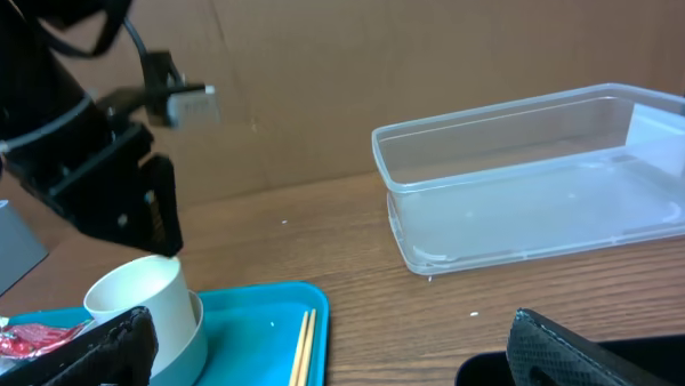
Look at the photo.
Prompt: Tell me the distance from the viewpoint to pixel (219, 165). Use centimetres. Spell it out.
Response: sixty-three centimetres

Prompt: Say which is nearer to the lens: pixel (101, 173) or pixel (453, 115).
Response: pixel (101, 173)

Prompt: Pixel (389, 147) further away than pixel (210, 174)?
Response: nope

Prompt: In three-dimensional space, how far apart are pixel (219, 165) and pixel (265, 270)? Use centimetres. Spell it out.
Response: twenty-six centimetres

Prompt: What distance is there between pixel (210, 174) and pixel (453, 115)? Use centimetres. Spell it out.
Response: forty-one centimetres

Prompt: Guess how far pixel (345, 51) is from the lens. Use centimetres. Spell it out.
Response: fifty-four centimetres

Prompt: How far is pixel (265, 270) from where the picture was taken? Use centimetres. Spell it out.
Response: forty-four centimetres

